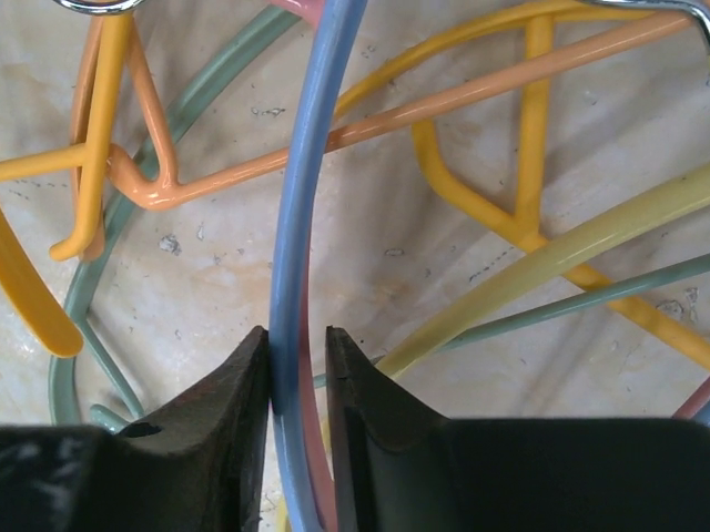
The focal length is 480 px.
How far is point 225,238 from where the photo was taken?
6.84 inches

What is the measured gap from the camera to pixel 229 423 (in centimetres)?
7.5

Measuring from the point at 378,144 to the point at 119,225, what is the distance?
0.10m

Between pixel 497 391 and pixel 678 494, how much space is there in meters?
0.15

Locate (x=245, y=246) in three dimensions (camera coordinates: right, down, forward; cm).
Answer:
(-4.0, -0.7, 17.3)

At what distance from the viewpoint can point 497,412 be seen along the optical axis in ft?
0.58

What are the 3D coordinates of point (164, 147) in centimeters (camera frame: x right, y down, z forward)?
(-6.0, -3.7, 14.7)

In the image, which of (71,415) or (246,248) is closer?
(246,248)

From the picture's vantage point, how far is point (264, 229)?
0.556ft

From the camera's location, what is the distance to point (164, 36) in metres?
0.15

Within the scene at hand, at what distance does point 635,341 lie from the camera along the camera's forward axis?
16.0 cm

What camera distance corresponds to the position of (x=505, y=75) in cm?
12.0

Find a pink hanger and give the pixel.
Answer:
(318, 466)

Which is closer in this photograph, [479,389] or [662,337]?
[662,337]

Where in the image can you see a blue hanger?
[293, 221]

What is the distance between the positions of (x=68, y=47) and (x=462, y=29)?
0.435 ft

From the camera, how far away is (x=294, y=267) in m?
0.12

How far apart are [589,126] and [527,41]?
3.0 cm

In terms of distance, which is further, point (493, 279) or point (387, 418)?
point (493, 279)
